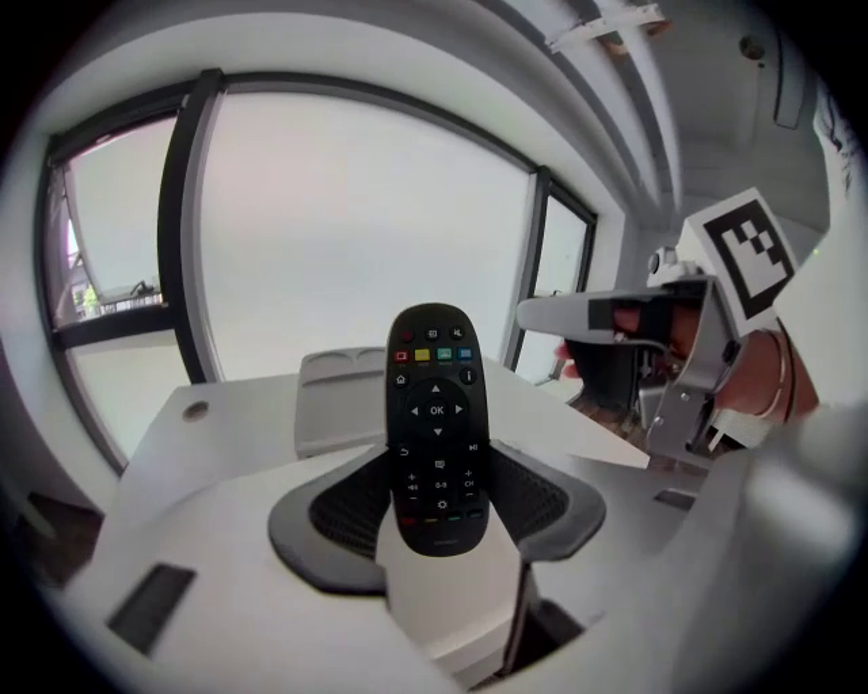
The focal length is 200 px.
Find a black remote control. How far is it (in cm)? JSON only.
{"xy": [436, 381], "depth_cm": 9.2}
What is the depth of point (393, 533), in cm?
16.3
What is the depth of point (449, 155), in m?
0.73
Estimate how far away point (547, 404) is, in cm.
44.4
